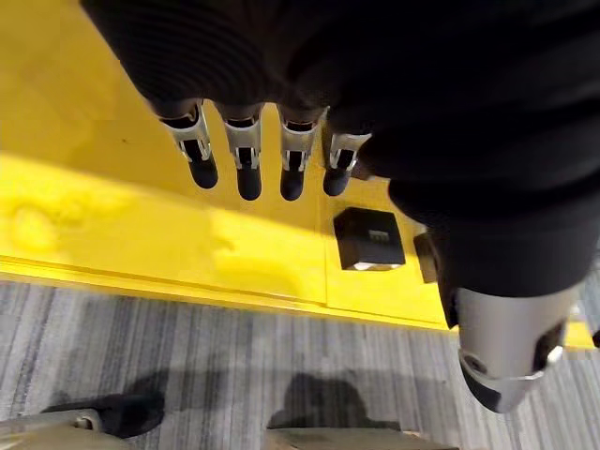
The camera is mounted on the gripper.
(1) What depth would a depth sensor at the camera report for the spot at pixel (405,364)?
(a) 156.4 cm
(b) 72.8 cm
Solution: (b) 72.8 cm
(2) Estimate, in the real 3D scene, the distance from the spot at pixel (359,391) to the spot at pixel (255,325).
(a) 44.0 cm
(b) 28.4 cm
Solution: (b) 28.4 cm
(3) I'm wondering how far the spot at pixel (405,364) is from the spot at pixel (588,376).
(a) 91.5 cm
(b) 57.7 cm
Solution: (a) 91.5 cm
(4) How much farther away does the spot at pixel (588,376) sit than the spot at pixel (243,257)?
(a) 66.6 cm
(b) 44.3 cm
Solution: (a) 66.6 cm
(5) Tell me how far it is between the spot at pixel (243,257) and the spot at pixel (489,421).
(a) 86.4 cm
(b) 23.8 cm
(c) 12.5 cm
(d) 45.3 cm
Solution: (a) 86.4 cm
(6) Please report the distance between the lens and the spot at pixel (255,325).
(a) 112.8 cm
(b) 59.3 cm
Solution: (b) 59.3 cm
